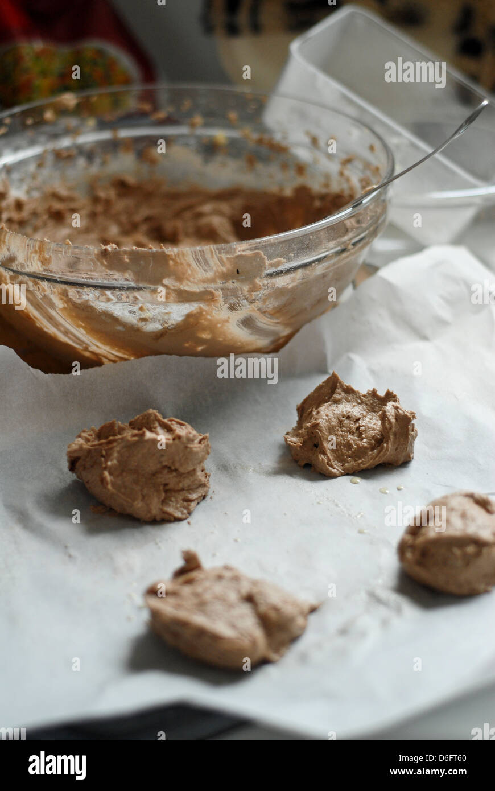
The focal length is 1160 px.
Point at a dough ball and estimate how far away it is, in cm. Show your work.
Location: (225, 614)
Edge pixels: (145, 597), (302, 630)
Apparent size = sqrt((302 - 145)**2 + (630 - 597)**2) = 160 px
Physical size ~ 5.2 cm
Distance from the camera = focal length * physical size / apparent size = 1160 * 5.2 / 160 = 37.7 cm
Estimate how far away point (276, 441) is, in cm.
47.4
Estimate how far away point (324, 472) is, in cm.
44.9
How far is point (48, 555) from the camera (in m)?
0.416
